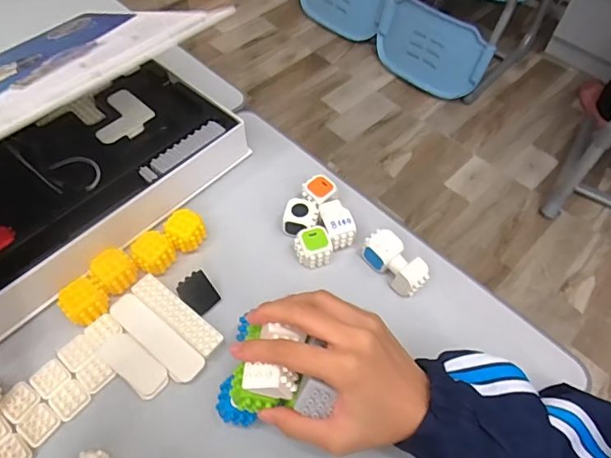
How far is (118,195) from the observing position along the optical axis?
0.48 metres

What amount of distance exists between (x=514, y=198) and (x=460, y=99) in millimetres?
404

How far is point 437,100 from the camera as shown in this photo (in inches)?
60.42

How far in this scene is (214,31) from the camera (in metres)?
1.61

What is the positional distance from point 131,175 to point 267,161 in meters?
0.15

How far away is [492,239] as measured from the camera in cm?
124.9

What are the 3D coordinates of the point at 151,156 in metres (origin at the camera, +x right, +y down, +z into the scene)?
(-0.166, -0.078, 0.498)

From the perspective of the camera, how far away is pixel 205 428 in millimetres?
391

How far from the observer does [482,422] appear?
1.063ft

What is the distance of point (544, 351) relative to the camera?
1.449ft

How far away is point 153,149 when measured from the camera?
1.652ft

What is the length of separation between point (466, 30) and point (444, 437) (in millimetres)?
1341

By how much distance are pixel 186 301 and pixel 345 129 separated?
3.714ft

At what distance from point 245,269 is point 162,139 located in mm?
172

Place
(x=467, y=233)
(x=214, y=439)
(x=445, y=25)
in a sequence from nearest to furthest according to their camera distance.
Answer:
(x=214, y=439) → (x=467, y=233) → (x=445, y=25)

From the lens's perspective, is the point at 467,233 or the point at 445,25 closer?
the point at 467,233

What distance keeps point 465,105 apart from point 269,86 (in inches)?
25.84

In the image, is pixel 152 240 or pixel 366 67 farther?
pixel 366 67

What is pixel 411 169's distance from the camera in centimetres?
137.6

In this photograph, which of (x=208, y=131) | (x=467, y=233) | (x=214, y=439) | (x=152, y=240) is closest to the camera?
(x=214, y=439)

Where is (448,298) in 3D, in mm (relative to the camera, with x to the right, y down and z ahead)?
(144, 70, 468)

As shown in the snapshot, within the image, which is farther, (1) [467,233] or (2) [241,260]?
(1) [467,233]

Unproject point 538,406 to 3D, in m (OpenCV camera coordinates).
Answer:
(0.179, 0.136, 0.356)
